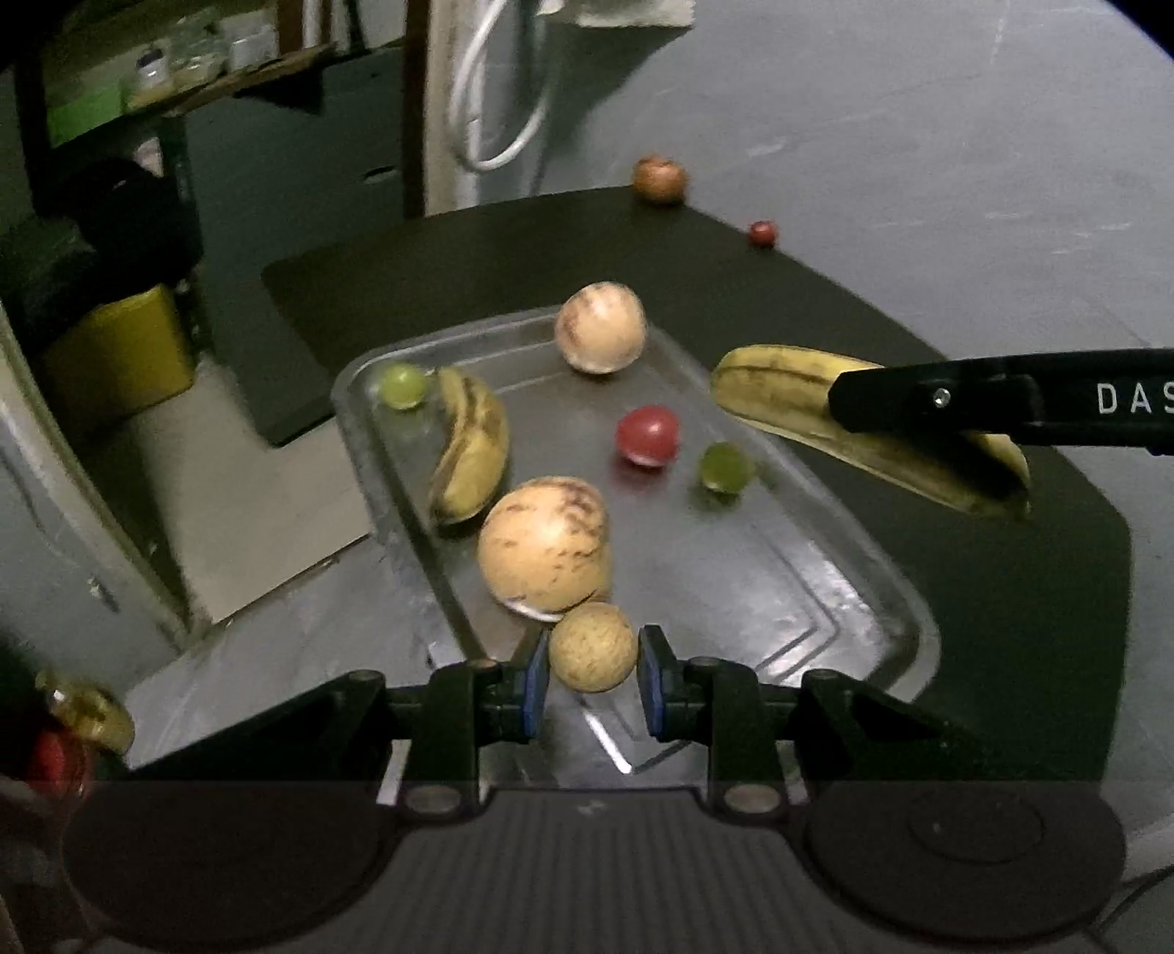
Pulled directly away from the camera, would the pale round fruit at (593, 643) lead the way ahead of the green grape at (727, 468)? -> no
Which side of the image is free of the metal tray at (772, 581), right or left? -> left
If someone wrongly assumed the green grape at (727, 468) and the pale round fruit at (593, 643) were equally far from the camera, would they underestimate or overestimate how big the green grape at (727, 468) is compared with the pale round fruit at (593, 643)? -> underestimate
